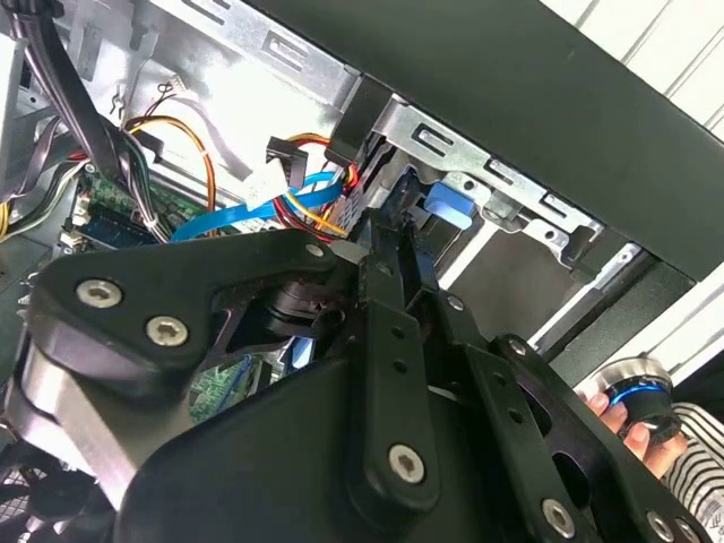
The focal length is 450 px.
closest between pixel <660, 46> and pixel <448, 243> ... Pixel <448, 243>.
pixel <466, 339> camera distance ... 0.11 m.
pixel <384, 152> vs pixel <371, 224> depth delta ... 0.05 m.
